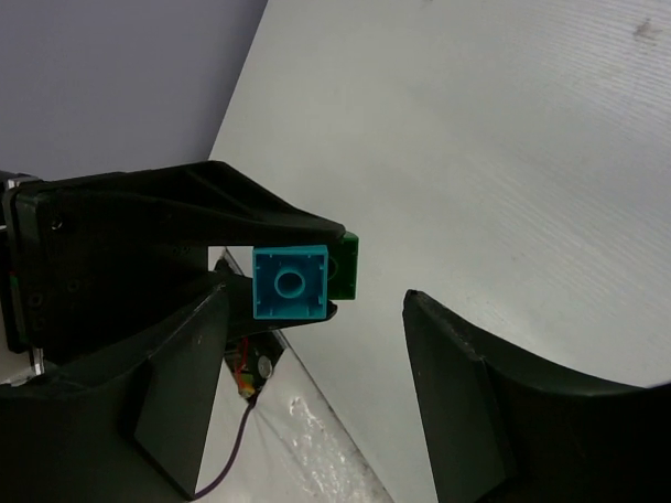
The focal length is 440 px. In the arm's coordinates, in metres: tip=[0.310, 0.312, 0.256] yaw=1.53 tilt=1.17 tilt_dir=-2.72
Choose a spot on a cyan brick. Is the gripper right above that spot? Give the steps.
Cyan brick: at (290, 282)
Where the gripper would land: (566, 288)
Offset right in the image ≈ -0.035 m
Offset up in the image ≈ 0.005 m
Image right, in the arm's axes = (cos(yaw), sin(yaw)) = (cos(1.53), sin(1.53)) = (0.041, 0.999)
Image up, in the arm's axes = (-sin(yaw), cos(yaw)) = (-0.999, 0.041)
Move = offset right × image right + offset up × image up = -0.035 × (0.041, 0.999) + 0.005 × (-0.999, 0.041) = (-0.006, -0.035) m
Goal = tip + move = (0.310, 0.312) + (-0.006, -0.035) = (0.304, 0.277) m
Distance to move = √((-0.006)² + (-0.035)²) = 0.036 m
Lined up (within 0.02 m)? 0.036 ≥ 0.02, so no
